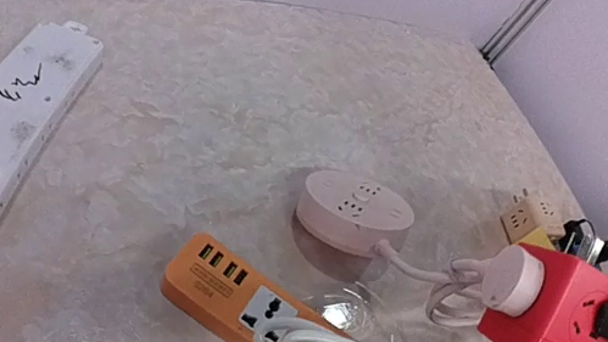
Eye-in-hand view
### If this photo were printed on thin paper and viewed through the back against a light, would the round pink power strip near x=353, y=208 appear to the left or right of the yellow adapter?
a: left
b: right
b: right

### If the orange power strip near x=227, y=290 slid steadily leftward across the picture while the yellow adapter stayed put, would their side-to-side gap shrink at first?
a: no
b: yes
a: no

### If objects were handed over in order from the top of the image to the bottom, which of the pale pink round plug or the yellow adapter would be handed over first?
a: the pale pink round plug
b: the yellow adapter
b: the yellow adapter

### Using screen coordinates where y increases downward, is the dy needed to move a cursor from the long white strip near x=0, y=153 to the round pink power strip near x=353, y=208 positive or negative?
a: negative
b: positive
b: positive

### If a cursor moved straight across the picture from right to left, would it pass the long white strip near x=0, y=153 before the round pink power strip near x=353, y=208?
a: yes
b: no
b: no

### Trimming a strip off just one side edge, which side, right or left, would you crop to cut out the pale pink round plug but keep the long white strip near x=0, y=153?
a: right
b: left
a: right

